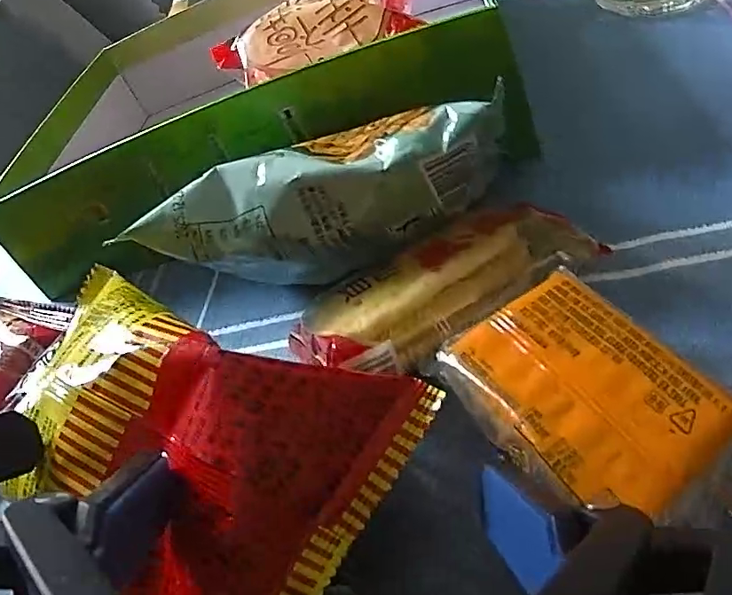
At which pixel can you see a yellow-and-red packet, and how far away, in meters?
(252, 431), 0.127 meters

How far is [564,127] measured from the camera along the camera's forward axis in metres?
0.272

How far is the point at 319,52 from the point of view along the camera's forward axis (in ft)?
0.960

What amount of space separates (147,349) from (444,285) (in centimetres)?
8.9

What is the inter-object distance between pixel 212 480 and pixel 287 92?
172 mm

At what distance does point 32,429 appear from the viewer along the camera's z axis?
0.160 meters

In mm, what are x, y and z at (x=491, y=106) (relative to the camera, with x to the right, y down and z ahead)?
(39, -59, 196)

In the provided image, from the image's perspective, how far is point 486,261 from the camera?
199 millimetres

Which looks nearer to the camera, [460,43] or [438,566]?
[438,566]

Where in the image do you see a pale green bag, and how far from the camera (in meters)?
(323, 209), 0.203 meters

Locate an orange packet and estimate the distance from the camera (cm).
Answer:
[589, 404], 13.9 cm

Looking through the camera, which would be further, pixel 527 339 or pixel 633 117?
pixel 633 117

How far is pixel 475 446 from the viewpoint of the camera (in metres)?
0.179

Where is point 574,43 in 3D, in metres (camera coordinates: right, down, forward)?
(0.112, -0.135, 0.320)

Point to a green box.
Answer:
(234, 147)

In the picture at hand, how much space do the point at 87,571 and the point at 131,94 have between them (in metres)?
0.451

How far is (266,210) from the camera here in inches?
8.12

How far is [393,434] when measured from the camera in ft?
0.437

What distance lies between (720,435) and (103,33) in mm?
723

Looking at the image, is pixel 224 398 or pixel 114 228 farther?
pixel 114 228

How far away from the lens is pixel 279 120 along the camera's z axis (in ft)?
0.848
